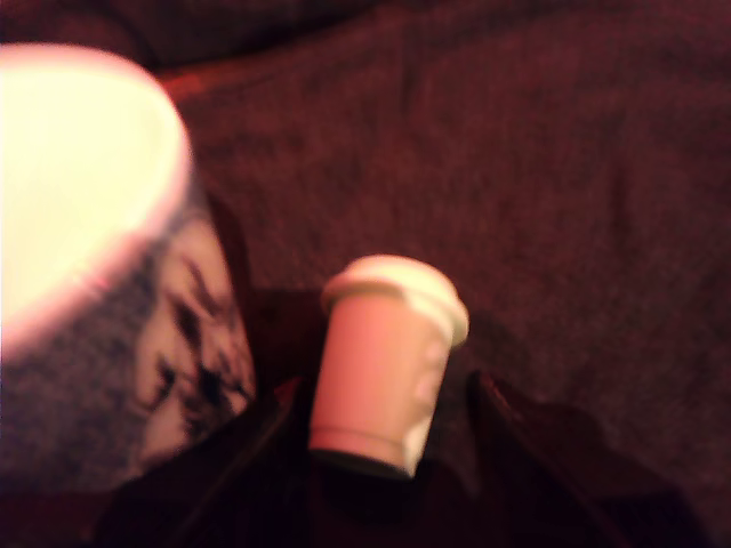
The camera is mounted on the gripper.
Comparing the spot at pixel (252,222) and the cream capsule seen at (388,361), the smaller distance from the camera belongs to the cream capsule seen at (388,361).
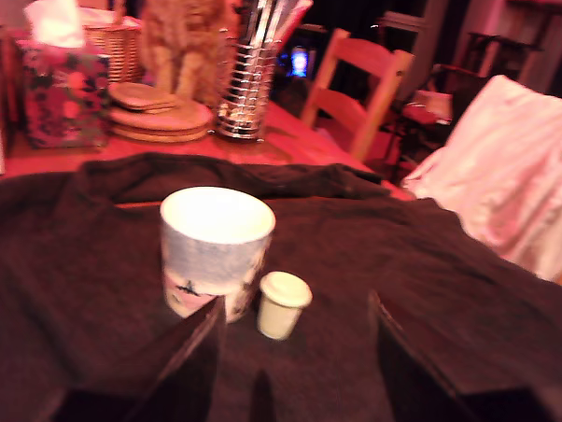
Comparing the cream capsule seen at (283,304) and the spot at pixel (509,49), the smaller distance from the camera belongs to the cream capsule seen at (283,304).
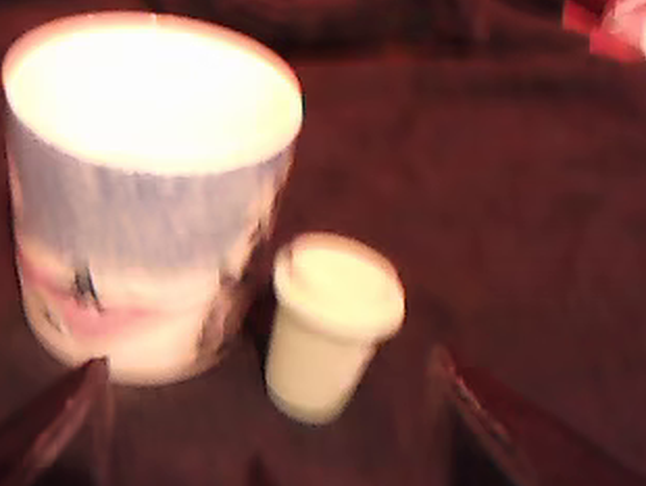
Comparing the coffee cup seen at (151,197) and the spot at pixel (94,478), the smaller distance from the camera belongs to the spot at pixel (94,478).
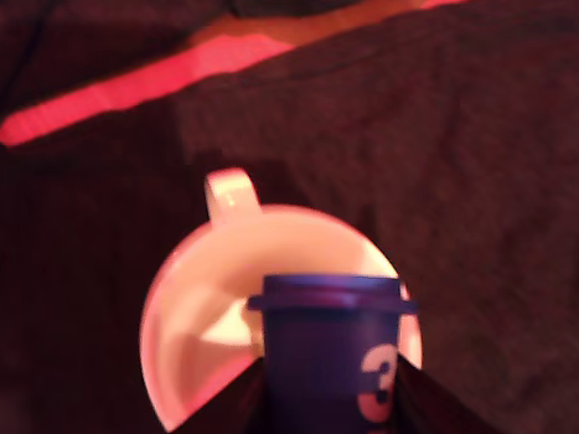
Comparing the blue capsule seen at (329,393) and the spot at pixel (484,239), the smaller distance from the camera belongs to the blue capsule seen at (329,393).
